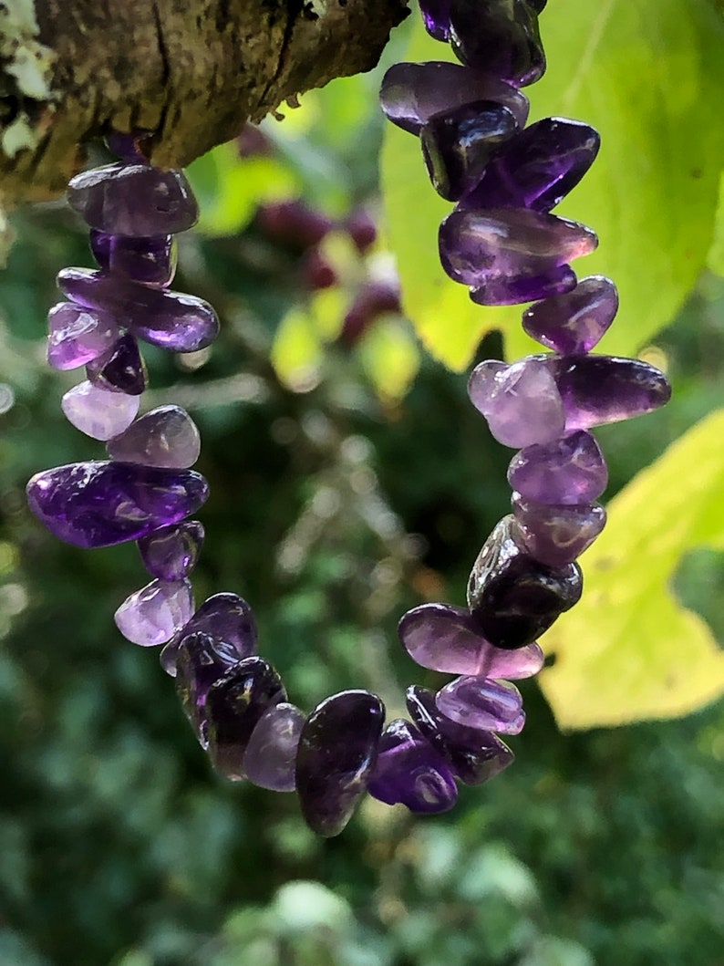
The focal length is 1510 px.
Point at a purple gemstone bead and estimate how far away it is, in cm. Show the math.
Location: (112, 501)
Endpoints: (29, 504), (207, 494)
Size in pixels = √((207 - 29)² + (504 - 494)²) = 178 px
True size ≈ 1.3 cm
Distance from the camera = focal length × true size / size in pixels = 1510 × 1.3 / 178 = 11.0 cm
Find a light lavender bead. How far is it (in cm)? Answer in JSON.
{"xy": [441, 92], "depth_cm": 10.3}
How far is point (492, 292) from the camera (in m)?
0.10
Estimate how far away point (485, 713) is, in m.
0.11
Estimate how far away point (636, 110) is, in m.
0.13
